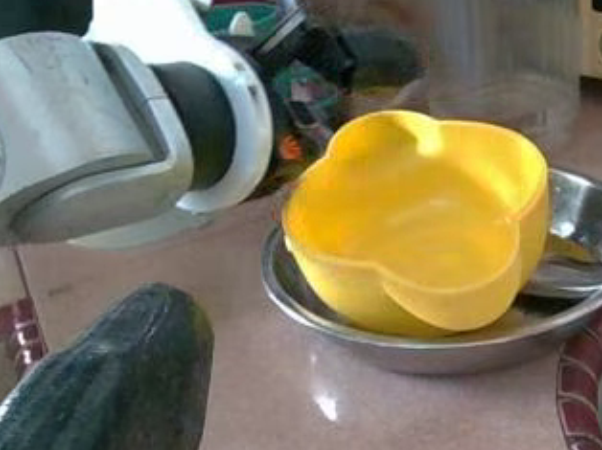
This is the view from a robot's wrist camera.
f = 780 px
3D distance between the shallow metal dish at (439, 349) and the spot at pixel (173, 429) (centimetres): 20
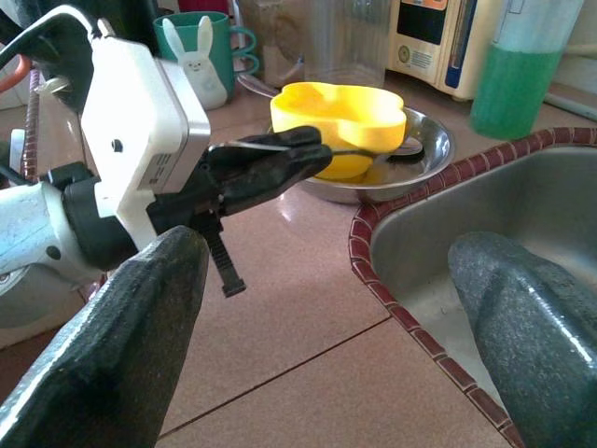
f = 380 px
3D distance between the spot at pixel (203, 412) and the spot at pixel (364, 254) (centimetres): 14
